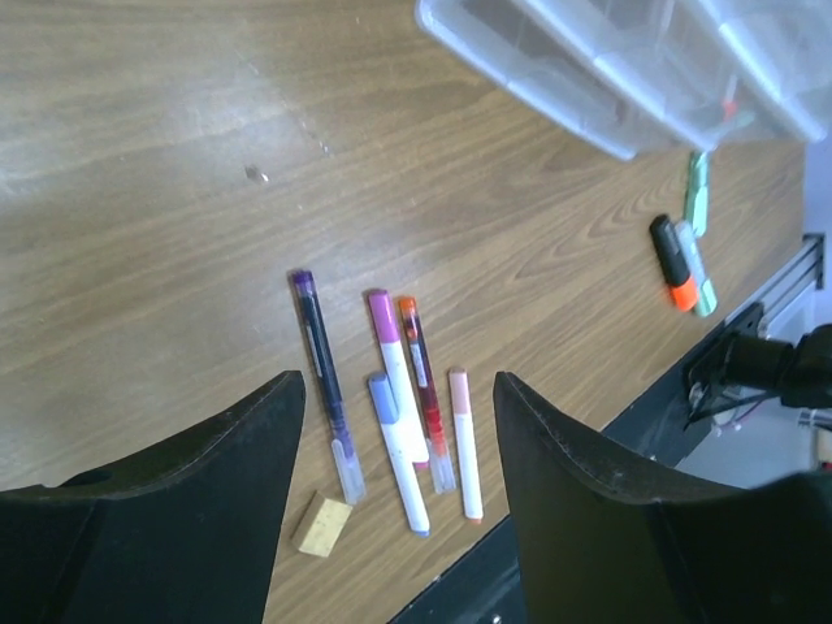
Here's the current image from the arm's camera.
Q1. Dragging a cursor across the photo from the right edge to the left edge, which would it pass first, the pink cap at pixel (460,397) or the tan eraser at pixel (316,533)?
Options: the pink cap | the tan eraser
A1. the pink cap

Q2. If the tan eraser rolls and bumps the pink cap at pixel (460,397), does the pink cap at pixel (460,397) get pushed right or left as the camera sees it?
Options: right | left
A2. right

